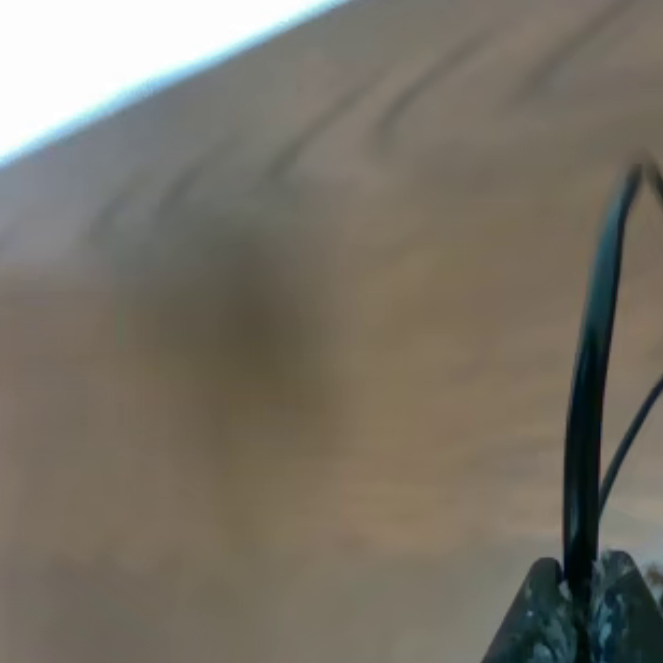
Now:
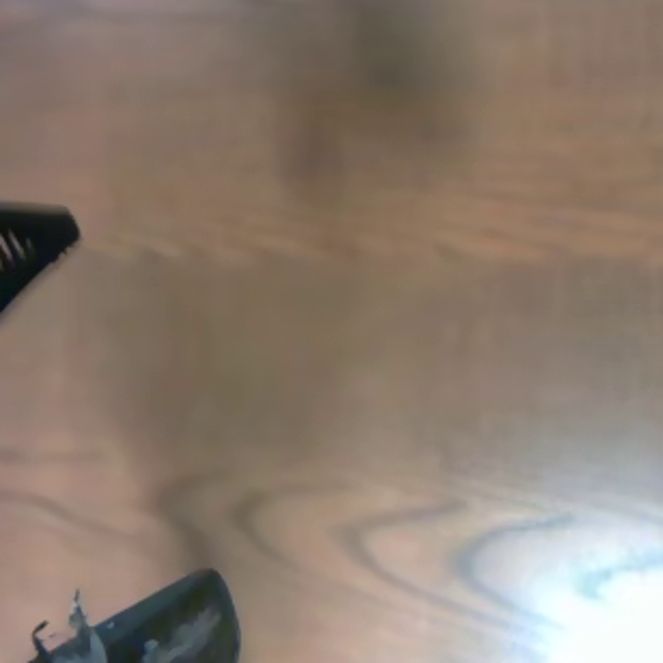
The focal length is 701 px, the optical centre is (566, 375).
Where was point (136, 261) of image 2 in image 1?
[51, 561]
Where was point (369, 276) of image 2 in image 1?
[273, 574]
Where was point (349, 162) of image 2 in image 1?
[237, 436]
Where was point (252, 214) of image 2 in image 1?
[151, 502]
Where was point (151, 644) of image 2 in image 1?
on the gripper
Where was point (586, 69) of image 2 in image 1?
[471, 302]
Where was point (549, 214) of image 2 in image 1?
[456, 488]
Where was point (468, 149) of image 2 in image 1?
[356, 412]
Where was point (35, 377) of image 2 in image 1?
out of view
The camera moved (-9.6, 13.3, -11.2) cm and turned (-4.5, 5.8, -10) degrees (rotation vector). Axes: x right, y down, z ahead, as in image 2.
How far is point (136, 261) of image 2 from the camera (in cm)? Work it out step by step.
Match in image 1: (51, 561)
Lens distortion: too large to triangulate
Estimated depth ≈ 63.3 cm
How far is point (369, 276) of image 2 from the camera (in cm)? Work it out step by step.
Match in image 1: (273, 574)
Lens distortion: small
With the camera's turn undone = (273, 574) rotated by (4.5, -5.8, 10) degrees = (165, 463)
Disparity in x = 165 - 369 = -204 px
Pixels from centre = 165 - 566 = -401 px
Depth = (focal length · move right - pixels from centre · move ahead) / disparity = (701 · (-9.6) - (-401) · (-11.2)) / (-204) = (-6729.6 - 4491.2) / (-204) = -11220.8 / (-204) = 55.0 cm
